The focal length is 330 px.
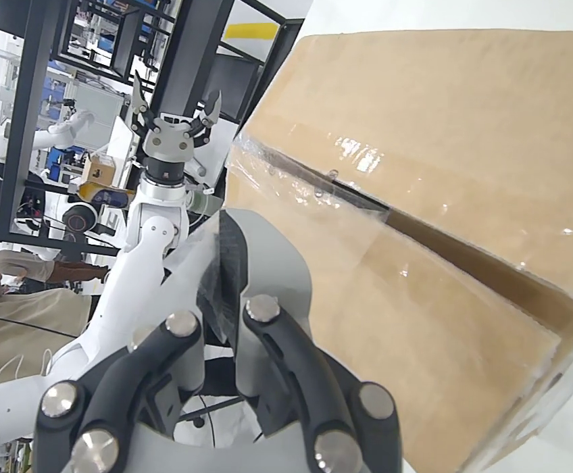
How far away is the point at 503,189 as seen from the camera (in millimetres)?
163

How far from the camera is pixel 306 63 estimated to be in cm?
30.6

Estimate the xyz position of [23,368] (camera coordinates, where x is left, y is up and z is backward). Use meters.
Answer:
(0.628, -0.327, -0.705)

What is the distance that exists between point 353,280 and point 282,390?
0.16m

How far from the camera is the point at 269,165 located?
0.30m

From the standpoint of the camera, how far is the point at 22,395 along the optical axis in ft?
1.45

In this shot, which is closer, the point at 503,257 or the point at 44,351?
the point at 503,257

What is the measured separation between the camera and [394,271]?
0.682 ft

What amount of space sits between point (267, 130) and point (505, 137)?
0.639 ft

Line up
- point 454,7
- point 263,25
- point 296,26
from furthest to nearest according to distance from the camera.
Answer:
point 263,25 → point 296,26 → point 454,7

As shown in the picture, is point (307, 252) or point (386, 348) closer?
point (386, 348)

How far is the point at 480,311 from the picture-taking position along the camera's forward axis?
0.17 meters

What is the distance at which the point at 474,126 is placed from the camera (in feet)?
0.59

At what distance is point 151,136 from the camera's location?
443mm

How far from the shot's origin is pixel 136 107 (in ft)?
1.38

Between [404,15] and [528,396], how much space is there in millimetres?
465

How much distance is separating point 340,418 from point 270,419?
2.8 centimetres

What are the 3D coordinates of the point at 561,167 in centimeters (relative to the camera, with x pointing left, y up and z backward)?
(-11.9, 3.0, -14.9)

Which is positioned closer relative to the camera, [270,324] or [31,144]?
[270,324]

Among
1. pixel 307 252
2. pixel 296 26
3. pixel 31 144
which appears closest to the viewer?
pixel 307 252

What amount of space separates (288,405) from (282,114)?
27.1 cm

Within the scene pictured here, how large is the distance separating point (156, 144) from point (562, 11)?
1.581ft

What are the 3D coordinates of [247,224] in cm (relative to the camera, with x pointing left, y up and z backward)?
(1.4, 0.3, -11.4)
